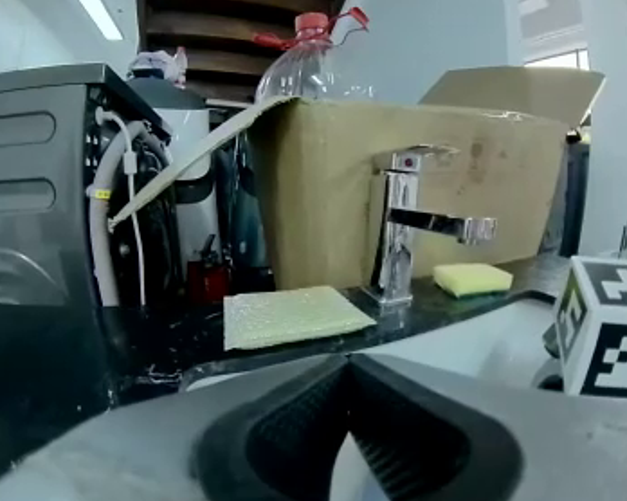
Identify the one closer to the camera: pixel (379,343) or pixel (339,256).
pixel (379,343)
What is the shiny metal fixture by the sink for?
Dispensing water
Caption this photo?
Gripper's view of a cluttered sink area
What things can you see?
There is a cardboard box, a faucet, a yellow sponge, a pale yellow cloth, a sink, a clear plastic bottle with a red cap, a grey hose and a cube with black-and-white markers.
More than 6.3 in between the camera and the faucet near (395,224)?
yes
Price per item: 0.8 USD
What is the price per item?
The price per item is 0.8 USD.
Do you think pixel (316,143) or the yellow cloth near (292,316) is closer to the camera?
the yellow cloth near (292,316)
